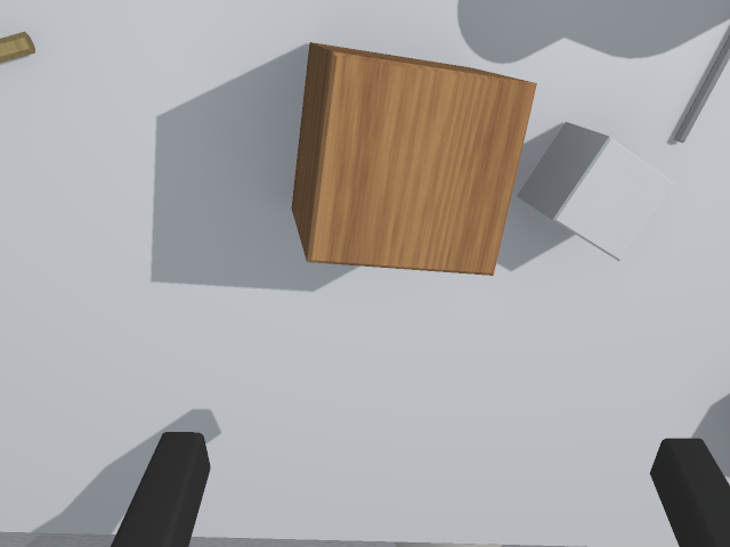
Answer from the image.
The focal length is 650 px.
the spot at (x=581, y=486) behind the cube @ (x=406, y=161) (depth) = 0.124 metres
3D distance between the block @ (x=595, y=188) and the cube @ (x=406, y=161) = 0.072 metres
sensor-to-block @ (x=595, y=188) distance = 0.201 metres
